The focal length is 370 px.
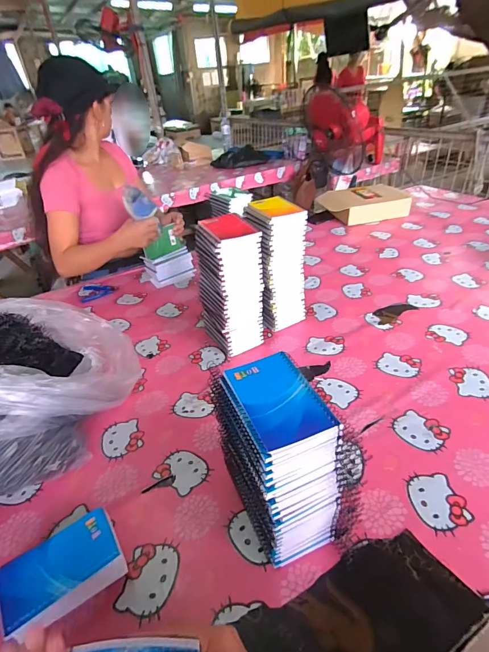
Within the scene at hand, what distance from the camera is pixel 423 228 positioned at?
1.37 m

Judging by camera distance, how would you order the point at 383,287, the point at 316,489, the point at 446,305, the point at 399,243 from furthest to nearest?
the point at 399,243
the point at 383,287
the point at 446,305
the point at 316,489

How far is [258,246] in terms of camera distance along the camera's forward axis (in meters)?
0.69

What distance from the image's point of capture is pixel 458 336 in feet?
2.68

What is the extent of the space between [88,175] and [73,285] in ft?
1.19

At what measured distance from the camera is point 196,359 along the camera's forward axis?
84.8 centimetres

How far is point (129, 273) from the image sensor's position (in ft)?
4.19

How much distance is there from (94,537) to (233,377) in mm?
281

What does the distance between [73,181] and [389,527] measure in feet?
3.85

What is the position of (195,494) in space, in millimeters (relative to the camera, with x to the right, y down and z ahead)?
(-75, 260, 565)

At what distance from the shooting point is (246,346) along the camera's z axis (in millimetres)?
838

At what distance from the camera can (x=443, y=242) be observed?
4.118 ft

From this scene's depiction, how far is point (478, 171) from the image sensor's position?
160.1 cm

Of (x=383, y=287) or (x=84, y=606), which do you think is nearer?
(x=84, y=606)

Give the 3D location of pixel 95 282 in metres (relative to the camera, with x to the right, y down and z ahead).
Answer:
(-0.515, -0.150, 1.264)

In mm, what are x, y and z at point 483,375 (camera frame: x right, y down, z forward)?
(465, 97, 714)

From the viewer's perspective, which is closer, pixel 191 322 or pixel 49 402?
pixel 49 402

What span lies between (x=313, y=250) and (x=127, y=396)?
0.85 metres

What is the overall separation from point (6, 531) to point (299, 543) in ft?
1.43

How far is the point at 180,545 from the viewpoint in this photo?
1.662ft

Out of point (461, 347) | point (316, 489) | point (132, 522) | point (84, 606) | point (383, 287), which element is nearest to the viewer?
point (316, 489)

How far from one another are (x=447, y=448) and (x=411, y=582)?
0.740 feet

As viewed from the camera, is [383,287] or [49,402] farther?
[383,287]
